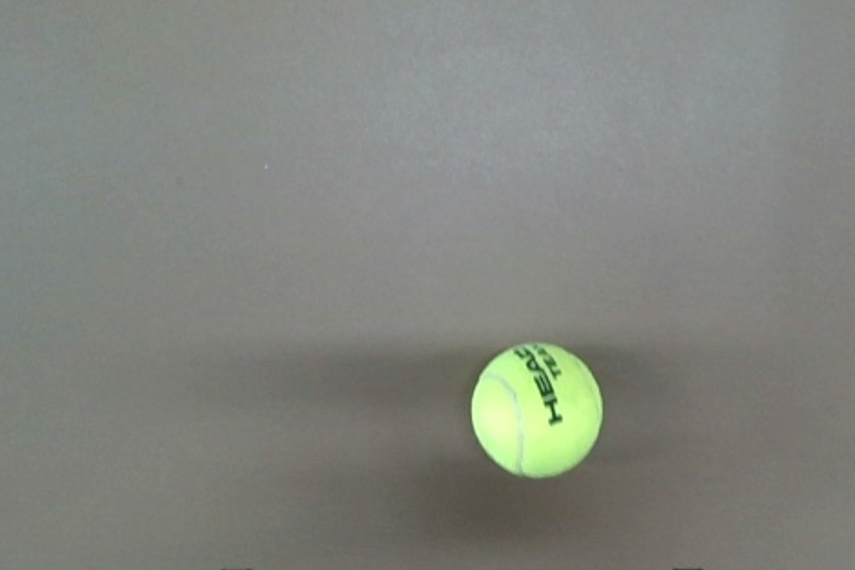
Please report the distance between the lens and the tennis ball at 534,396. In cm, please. approx. 32.8cm
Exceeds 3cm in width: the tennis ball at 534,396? yes
